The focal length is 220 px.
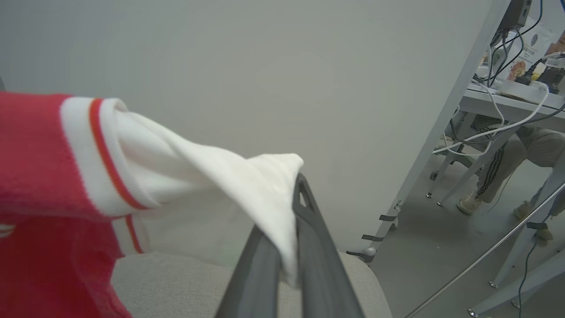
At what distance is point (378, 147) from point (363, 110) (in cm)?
10.4

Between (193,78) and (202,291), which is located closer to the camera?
(202,291)

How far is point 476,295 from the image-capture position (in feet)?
2.853

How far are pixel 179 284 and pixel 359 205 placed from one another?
481 millimetres

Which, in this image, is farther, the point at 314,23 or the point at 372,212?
the point at 372,212

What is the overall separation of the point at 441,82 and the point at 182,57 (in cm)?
55.8

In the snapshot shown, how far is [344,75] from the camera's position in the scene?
45.6 centimetres

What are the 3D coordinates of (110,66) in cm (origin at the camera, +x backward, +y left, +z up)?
(-51.1, 41.7, 22.0)

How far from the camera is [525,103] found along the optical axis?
0.507 metres

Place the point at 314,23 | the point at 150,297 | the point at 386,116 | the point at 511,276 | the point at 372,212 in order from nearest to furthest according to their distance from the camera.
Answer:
the point at 150,297 < the point at 314,23 < the point at 386,116 < the point at 372,212 < the point at 511,276

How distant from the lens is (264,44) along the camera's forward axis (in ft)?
1.463

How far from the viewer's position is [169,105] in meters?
0.543

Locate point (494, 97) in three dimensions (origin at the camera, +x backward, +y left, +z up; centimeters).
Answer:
(-51.1, -52.1, 14.8)

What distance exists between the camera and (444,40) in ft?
1.324

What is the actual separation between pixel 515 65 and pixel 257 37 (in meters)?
0.679

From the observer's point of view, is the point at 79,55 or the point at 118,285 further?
the point at 79,55

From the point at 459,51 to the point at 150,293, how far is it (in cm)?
72.7

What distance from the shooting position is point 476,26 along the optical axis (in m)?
0.386

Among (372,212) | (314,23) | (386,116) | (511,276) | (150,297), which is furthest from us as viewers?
(511,276)

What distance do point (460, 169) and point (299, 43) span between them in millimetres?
2086

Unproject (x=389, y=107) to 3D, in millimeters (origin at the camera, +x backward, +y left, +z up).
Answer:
(-476, -239, 112)

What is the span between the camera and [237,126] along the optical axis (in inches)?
21.45

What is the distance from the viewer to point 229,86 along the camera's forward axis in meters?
0.498
